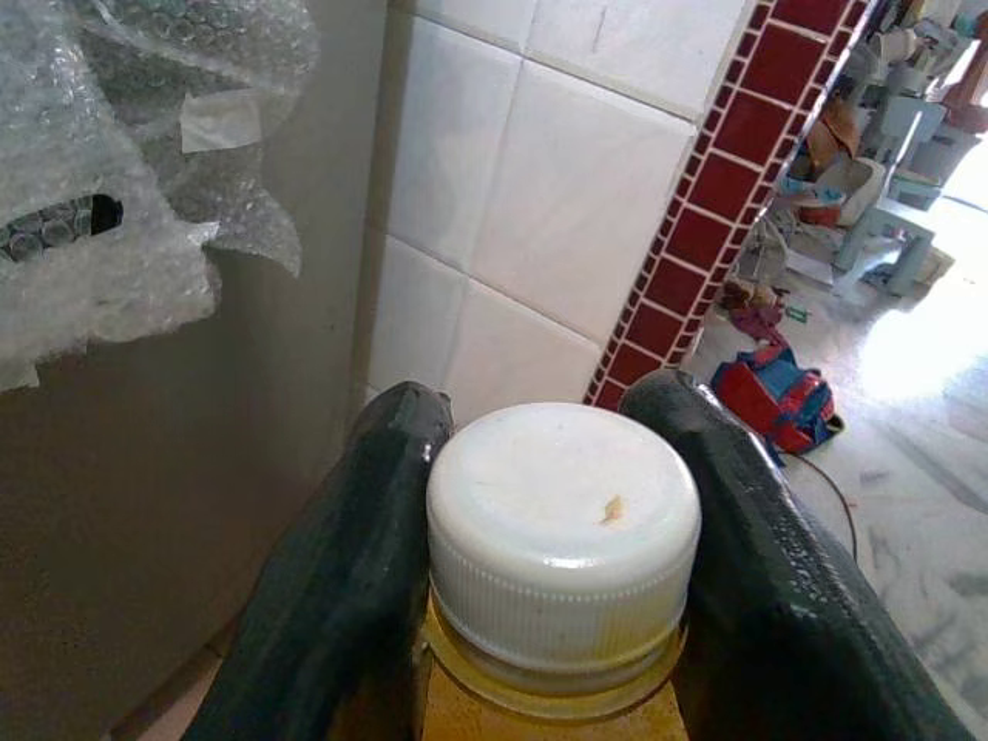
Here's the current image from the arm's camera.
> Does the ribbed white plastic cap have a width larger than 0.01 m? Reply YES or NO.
YES
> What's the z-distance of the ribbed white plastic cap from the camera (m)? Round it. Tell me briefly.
About 0.06 m from the camera.
